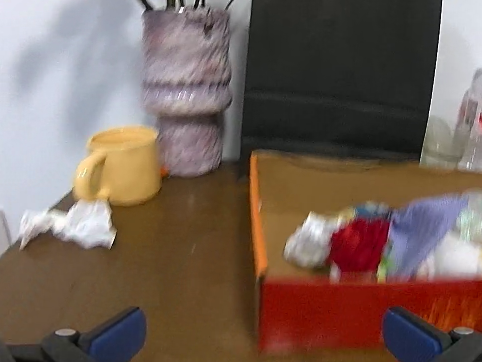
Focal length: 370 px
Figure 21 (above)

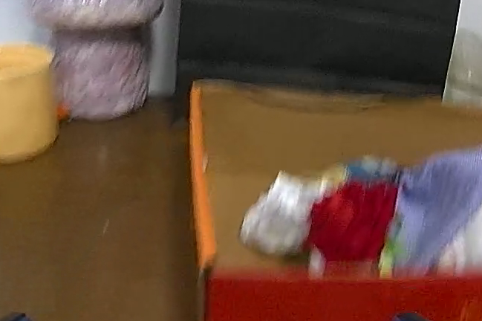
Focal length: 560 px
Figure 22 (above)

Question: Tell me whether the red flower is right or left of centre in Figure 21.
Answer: right

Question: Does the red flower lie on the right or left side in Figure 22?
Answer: right

